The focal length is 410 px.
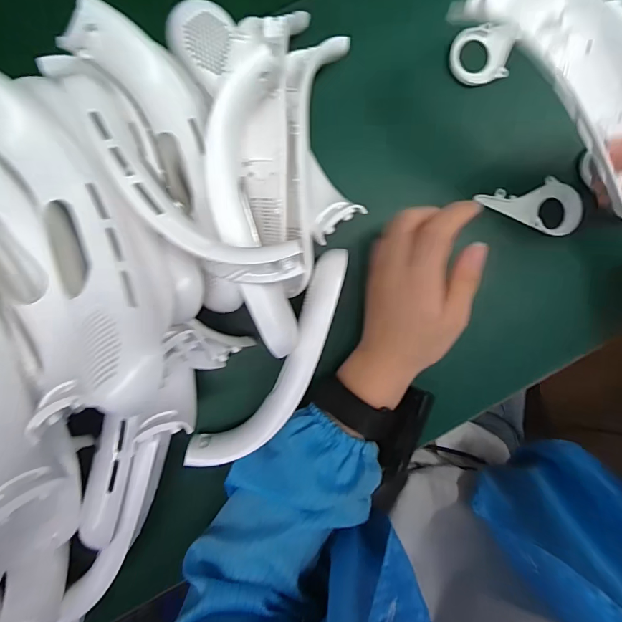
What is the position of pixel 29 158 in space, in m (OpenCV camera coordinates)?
(-0.163, -0.088, 0.237)

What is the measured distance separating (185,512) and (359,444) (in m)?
0.183

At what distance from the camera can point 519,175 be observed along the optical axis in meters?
0.383

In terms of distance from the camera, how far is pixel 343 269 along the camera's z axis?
0.306 meters

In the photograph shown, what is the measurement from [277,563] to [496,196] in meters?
0.341

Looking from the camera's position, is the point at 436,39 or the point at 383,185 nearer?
the point at 436,39

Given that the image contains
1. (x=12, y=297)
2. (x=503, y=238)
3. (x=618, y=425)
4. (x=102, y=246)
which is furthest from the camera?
(x=618, y=425)

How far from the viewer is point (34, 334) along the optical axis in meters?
0.249

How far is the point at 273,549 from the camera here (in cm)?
28.1

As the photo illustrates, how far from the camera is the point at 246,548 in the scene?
28.7 centimetres

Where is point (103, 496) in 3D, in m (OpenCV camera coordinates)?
(-0.149, 0.134, 0.295)

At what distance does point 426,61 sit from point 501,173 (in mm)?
122

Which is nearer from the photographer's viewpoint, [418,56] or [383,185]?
[418,56]

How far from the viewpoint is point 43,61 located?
0.298 metres

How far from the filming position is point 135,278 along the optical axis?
22.1cm

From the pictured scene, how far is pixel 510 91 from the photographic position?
357 mm

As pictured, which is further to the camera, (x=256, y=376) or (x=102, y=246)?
(x=256, y=376)

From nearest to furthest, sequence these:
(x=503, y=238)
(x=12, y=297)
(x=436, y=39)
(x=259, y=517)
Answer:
(x=12, y=297)
(x=259, y=517)
(x=436, y=39)
(x=503, y=238)

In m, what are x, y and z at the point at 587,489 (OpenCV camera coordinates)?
(0.201, 0.129, 0.297)

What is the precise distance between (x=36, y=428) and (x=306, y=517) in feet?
0.578

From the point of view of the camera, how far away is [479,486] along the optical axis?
13.75 inches

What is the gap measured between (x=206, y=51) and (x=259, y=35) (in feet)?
0.150
